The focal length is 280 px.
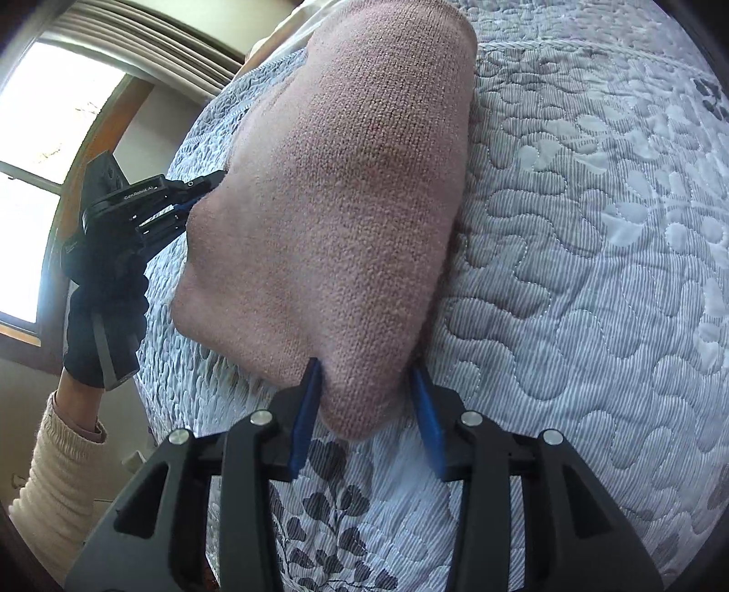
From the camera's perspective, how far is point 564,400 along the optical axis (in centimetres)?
8.9

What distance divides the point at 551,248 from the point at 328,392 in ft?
0.395

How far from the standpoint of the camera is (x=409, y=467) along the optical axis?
115 mm

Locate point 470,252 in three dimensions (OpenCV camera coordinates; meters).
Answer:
(0.052, -0.023, 0.132)

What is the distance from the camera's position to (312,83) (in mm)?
114

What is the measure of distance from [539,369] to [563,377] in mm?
12

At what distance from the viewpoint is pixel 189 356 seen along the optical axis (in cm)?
25.6

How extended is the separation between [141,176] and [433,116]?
136.3cm

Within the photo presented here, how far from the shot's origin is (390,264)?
0.106 meters

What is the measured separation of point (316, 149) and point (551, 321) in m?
0.127

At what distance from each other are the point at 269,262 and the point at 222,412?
0.485ft

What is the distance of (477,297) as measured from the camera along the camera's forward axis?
124 millimetres

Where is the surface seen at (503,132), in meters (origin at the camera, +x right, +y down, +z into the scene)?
(0.085, -0.102, 0.135)

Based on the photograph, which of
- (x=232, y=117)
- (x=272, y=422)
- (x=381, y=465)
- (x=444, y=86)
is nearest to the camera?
(x=272, y=422)

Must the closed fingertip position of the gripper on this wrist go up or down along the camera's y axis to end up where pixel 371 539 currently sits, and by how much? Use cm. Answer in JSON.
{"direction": "down", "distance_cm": 9.6}

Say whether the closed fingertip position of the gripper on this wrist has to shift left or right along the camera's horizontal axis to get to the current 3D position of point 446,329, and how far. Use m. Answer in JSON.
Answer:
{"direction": "right", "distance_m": 0.037}

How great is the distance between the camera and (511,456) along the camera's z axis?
6.3cm

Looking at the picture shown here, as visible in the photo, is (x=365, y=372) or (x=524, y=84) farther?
(x=524, y=84)

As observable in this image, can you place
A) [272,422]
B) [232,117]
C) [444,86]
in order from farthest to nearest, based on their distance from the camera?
[232,117]
[444,86]
[272,422]

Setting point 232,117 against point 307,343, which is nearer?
point 307,343

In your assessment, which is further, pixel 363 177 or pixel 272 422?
pixel 363 177

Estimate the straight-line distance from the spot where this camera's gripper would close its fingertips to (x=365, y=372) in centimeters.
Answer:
2.1

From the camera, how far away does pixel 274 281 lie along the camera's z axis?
13.6 centimetres

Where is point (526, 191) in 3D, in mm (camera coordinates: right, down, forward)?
(83, -55, 120)

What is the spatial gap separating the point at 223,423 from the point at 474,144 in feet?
0.907

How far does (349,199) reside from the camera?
0.107m

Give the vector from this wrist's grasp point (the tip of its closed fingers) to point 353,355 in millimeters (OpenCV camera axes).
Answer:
(-6, -14, -20)
